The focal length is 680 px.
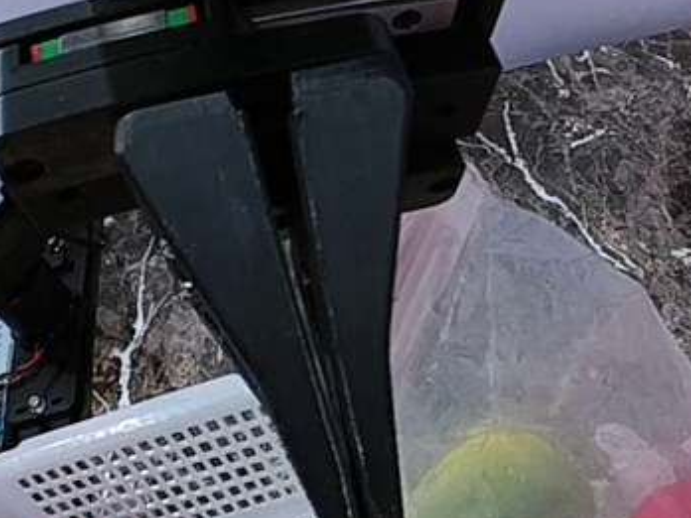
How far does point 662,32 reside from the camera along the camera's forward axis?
708 mm

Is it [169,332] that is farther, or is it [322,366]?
[169,332]

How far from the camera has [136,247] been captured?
60.1 cm

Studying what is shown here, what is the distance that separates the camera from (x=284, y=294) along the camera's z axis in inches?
4.01

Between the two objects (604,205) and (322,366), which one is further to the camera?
(604,205)

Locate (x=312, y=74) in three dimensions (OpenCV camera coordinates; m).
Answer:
(-0.005, -0.029, 0.105)

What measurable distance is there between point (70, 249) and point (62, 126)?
549 millimetres

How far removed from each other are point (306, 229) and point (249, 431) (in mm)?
278

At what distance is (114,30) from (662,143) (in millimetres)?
544

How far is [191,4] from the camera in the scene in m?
0.110

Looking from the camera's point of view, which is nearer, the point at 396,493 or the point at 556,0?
the point at 396,493

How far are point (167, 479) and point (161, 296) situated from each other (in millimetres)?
210

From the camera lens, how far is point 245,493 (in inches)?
15.19

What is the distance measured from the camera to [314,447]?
102 millimetres

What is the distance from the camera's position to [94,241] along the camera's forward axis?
0.616 metres

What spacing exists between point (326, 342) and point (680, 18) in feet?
2.534

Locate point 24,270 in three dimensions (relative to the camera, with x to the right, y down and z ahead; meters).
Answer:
(-0.240, 0.009, 0.472)

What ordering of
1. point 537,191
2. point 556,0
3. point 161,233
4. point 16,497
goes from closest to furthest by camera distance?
point 161,233 → point 16,497 → point 537,191 → point 556,0

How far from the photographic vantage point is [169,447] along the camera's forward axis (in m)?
0.357

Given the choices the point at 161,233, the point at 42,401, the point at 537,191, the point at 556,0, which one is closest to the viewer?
the point at 161,233

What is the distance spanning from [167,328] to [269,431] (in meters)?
0.199

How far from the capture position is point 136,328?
0.535 m

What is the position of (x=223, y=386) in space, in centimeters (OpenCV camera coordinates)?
(-6.4, 6.6, 35.0)
